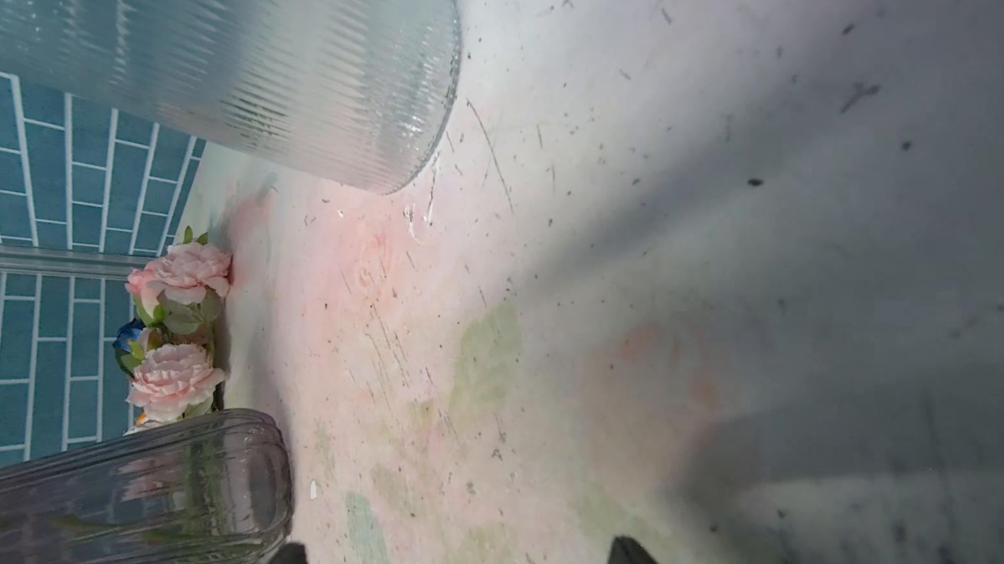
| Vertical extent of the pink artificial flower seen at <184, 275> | 7 cm. |
